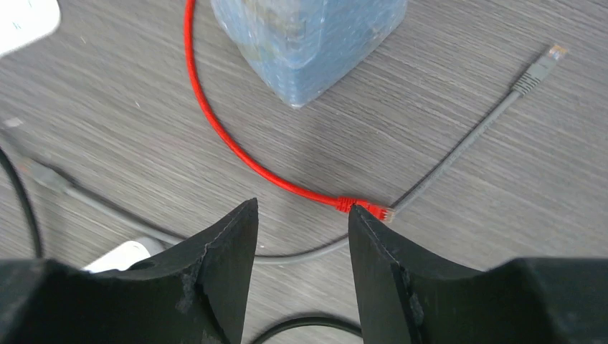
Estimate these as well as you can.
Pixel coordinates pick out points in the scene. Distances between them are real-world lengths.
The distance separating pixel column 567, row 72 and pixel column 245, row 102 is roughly 24.5 cm.
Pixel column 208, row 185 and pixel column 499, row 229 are 23.0 cm apart.
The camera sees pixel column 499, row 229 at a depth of 23.8 cm.
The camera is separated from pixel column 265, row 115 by 24.4 cm.
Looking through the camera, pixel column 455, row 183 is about 23.8 cm away.
